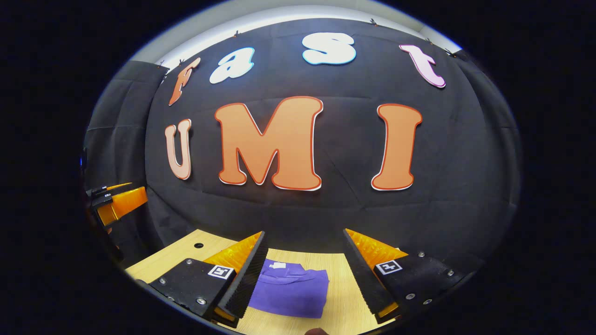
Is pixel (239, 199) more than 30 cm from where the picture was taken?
yep
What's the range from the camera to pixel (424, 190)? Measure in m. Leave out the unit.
0.405
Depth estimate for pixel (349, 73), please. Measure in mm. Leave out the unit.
337
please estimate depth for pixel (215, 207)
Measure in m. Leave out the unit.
0.562
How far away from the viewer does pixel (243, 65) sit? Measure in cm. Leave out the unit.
39.0
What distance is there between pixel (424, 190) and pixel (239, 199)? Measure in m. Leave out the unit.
0.697
